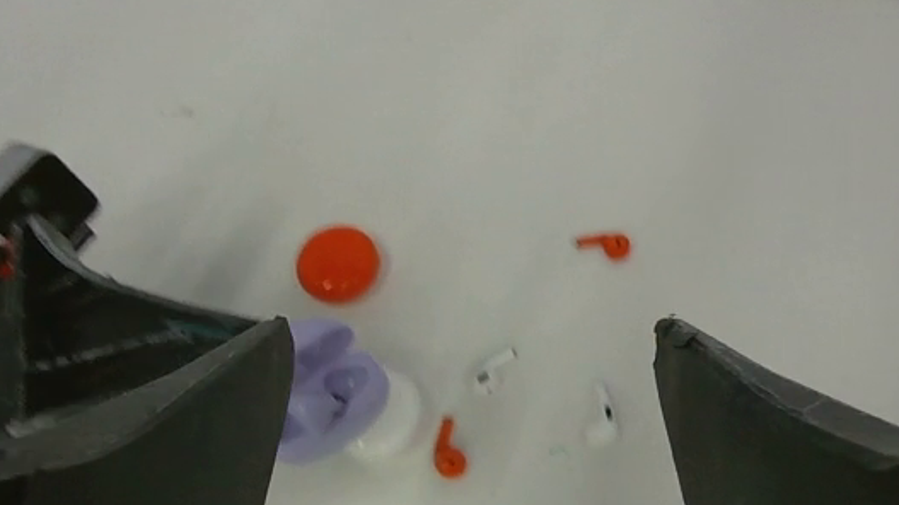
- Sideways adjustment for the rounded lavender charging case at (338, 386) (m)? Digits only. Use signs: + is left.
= 0.048
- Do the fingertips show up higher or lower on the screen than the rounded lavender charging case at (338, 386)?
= higher
